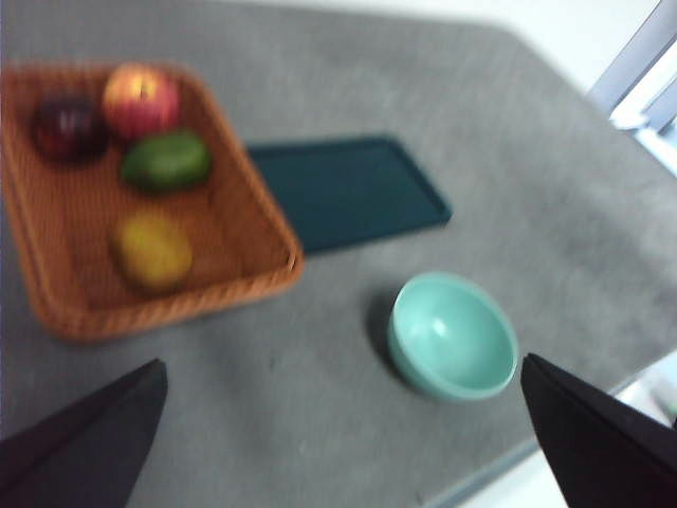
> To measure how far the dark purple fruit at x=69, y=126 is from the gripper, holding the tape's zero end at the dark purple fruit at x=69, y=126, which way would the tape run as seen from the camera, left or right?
right
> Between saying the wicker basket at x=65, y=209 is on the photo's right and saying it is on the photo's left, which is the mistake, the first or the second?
the first
